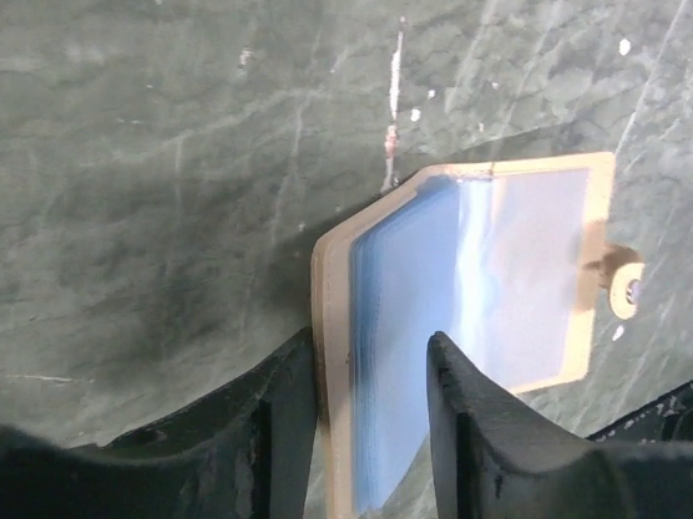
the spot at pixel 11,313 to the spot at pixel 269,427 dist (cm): 8.1
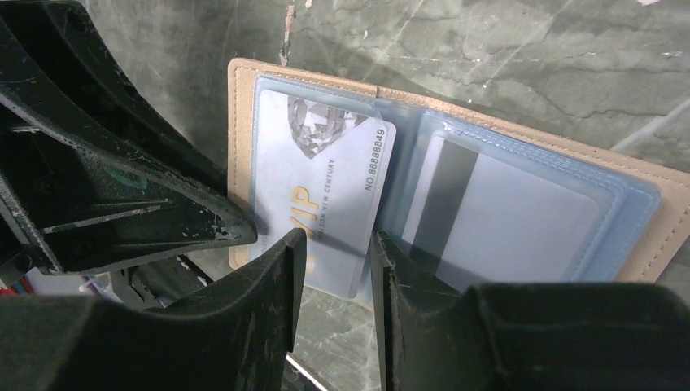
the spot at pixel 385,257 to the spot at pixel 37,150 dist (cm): 13.5
